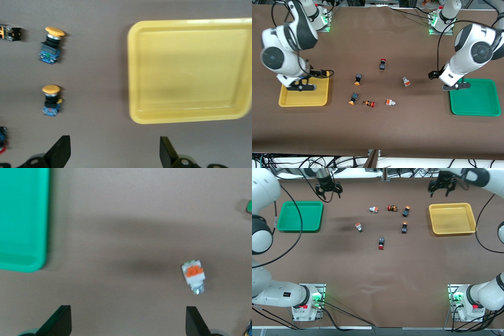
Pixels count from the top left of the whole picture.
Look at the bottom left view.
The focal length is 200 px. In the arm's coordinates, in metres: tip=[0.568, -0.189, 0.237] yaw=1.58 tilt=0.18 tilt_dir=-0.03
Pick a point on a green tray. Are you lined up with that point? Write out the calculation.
Green tray: at (9, 198)
Where the gripper would land: (136, 235)
Offset right in the image ≈ -0.247 m
Offset up in the image ≈ 0.078 m
Image right, in the arm's axes = (cos(yaw), sin(yaw)) = (cos(1.58), sin(1.58)) = (-0.009, 1.000)
Image up, in the arm's axes = (-sin(yaw), cos(yaw)) = (-1.000, -0.009)
Move = offset right × image right + offset up × image up = -0.247 × (-0.009, 1.000) + 0.078 × (-1.000, -0.009) = (-0.076, -0.248) m
New position = tip + move = (0.568, -0.189) + (-0.076, -0.248) = (0.492, -0.437) m
Length of the move = √((-0.076)² + (-0.248)²) = 0.259 m
Lined up (within 0.02 m)? 0.259 ≥ 0.02, so no
